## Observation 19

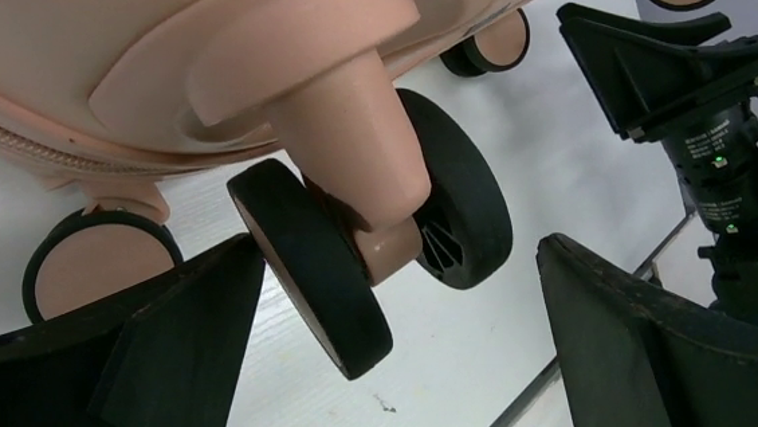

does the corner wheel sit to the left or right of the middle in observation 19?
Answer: Left.
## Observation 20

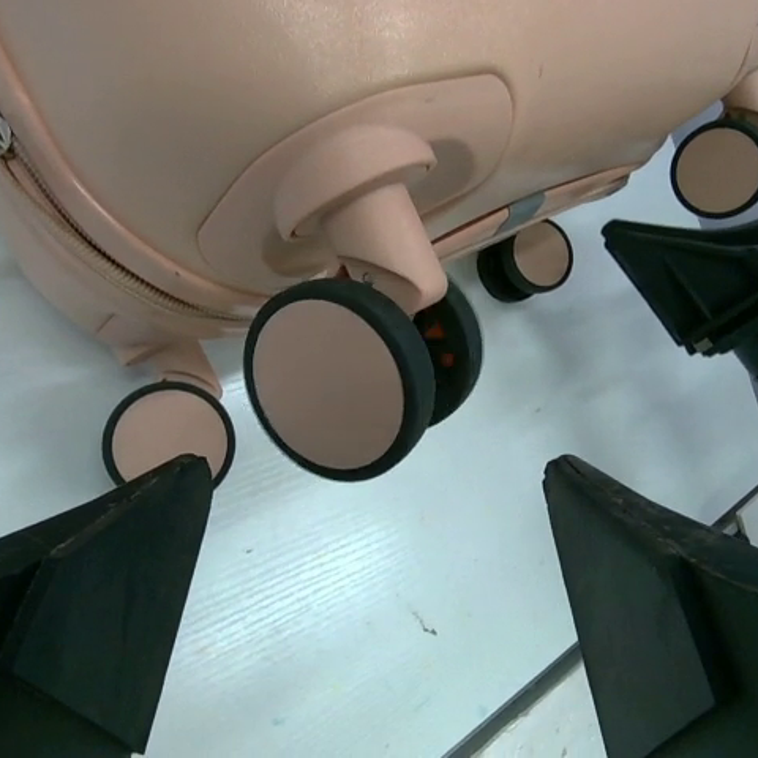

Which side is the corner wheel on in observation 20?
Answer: Right.
